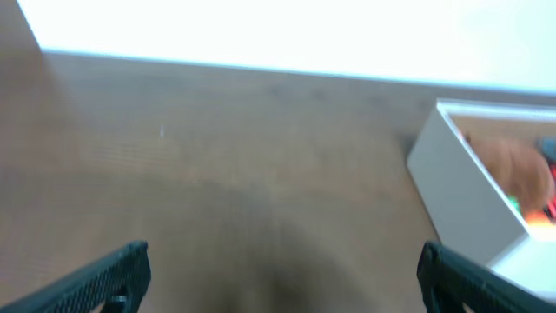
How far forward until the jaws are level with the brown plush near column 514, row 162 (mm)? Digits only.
189

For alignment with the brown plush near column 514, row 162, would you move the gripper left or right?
right

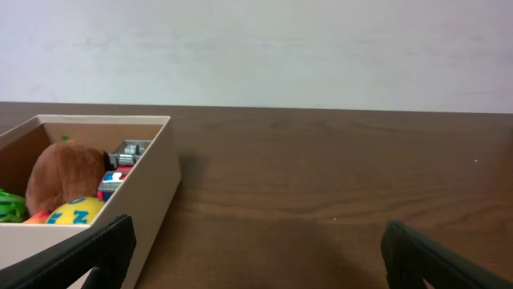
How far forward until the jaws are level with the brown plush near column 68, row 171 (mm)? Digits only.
164

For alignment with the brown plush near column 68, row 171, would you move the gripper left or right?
left

